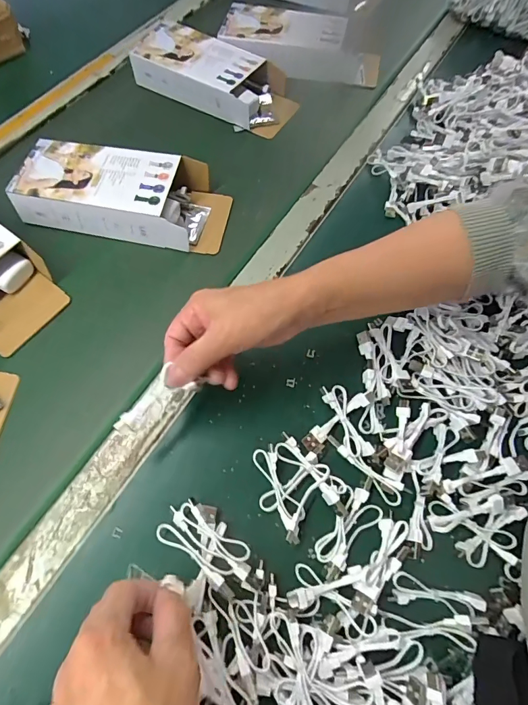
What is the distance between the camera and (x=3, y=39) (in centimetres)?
55.1

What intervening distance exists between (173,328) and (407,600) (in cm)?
27.4

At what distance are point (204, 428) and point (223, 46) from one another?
55.0 cm

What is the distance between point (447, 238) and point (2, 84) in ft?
2.54

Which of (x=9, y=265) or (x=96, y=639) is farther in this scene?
(x=9, y=265)

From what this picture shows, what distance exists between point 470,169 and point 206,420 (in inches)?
15.38

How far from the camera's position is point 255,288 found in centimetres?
29.8

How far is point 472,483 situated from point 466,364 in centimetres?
10.9

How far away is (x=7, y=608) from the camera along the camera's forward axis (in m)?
0.30

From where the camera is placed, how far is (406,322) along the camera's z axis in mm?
412

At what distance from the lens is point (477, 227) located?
320 mm

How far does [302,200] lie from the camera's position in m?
0.49

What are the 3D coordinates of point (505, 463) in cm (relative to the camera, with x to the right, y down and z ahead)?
(19.9, 9.1, 37.0)

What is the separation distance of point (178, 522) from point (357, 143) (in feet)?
1.69

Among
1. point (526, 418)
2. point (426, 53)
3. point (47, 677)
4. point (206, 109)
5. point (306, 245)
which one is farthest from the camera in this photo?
point (426, 53)

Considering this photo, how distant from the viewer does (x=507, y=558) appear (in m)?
0.34

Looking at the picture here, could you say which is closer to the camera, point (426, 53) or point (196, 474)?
point (196, 474)

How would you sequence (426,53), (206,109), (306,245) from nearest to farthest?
(306,245)
(206,109)
(426,53)

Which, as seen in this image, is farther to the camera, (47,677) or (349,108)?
(349,108)

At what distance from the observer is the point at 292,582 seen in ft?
1.07

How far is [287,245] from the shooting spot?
0.46 m

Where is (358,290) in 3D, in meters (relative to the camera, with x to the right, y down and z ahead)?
(0.068, -0.050, 0.308)

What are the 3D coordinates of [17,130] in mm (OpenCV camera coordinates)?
(-370, -332, 512)
